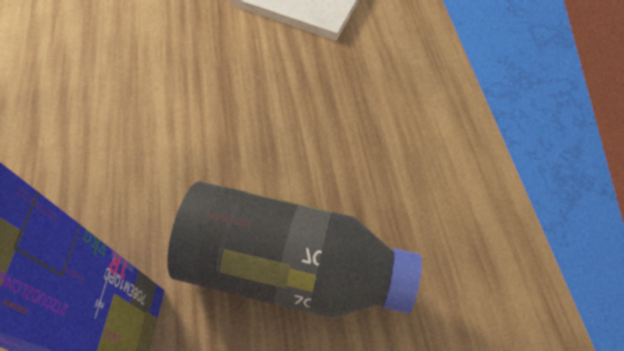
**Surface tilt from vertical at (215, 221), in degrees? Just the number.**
84

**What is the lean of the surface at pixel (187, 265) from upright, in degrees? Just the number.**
30

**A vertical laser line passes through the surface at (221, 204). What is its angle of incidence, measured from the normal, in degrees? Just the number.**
17

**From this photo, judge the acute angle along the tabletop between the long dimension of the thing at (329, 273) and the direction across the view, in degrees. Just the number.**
13

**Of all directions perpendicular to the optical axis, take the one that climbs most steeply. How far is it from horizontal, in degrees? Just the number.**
30

